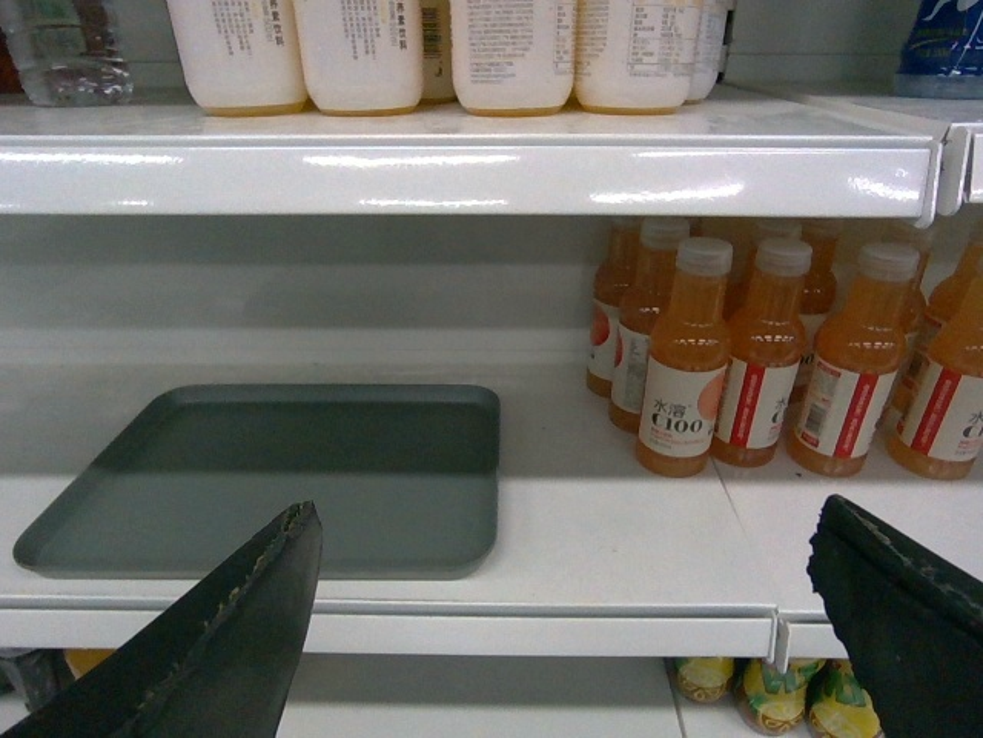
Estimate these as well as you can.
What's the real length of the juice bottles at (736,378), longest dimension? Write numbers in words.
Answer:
twenty centimetres
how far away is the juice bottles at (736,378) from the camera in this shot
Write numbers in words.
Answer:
fifty centimetres
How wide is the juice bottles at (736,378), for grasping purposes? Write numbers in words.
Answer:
six centimetres
